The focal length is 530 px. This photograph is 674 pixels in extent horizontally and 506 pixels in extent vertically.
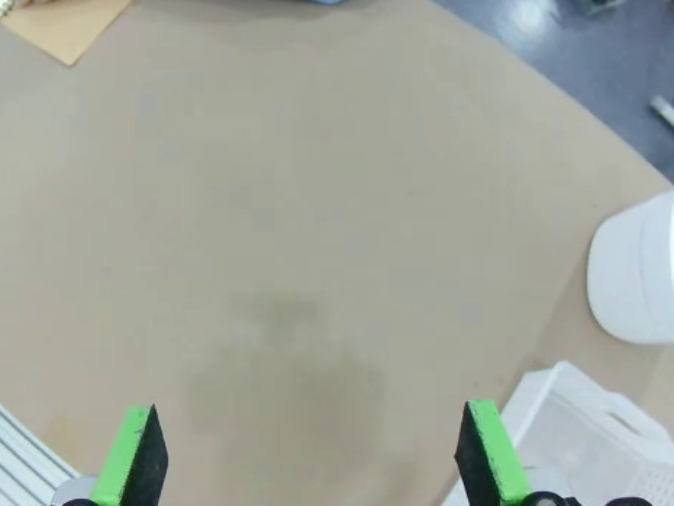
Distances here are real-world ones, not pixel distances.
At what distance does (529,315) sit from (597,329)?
0.264 feet

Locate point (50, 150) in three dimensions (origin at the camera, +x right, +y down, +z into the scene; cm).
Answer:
(-28.2, -10.4, 46.2)

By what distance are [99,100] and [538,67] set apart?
145.5cm

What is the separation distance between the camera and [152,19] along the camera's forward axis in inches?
19.51

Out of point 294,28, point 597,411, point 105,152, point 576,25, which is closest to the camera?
point 597,411

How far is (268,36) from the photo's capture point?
50.2 centimetres

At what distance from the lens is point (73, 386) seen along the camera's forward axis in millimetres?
427

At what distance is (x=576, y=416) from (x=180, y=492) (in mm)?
379

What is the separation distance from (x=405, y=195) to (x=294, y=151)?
0.360ft

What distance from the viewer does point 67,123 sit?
0.468m

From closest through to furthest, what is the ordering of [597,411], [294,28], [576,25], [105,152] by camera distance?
[597,411] → [105,152] → [294,28] → [576,25]

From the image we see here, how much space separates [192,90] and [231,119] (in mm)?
52

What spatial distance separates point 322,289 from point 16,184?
0.320 m

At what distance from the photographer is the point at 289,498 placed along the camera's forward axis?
1.406ft

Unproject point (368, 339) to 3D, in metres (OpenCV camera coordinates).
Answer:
(0.028, 0.076, 0.459)

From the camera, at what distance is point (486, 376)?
46.3cm

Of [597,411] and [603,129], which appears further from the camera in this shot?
[603,129]

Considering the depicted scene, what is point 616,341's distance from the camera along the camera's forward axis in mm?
482

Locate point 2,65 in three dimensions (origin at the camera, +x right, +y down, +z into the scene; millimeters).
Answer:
(-365, -209, 472)

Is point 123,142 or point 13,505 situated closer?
point 123,142

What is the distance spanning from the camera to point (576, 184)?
1.662 feet

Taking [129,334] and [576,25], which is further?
[576,25]

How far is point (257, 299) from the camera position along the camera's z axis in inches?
17.97
